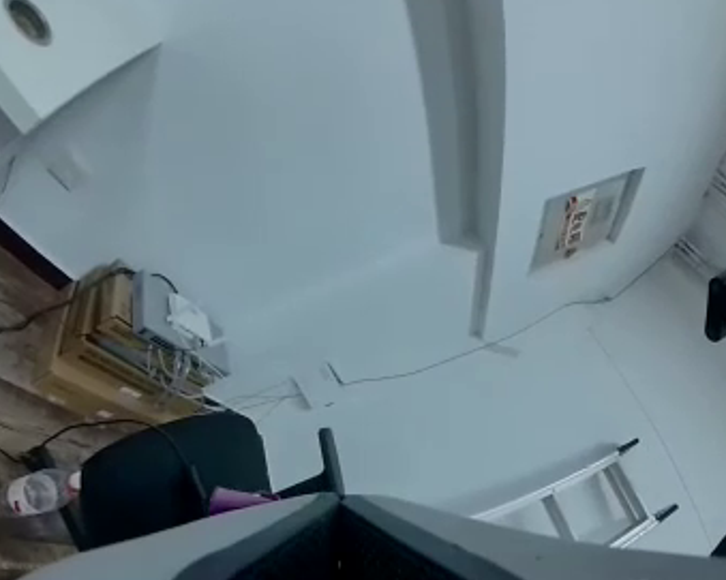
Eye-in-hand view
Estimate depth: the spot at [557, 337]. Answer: 1.70 m
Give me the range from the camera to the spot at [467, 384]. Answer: 1.61 m
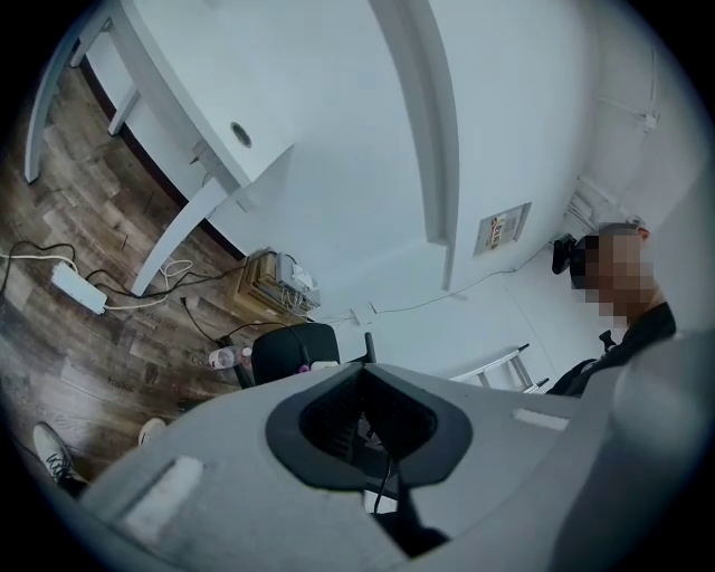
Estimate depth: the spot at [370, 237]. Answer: 1.11 m
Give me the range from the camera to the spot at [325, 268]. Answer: 1.23 m
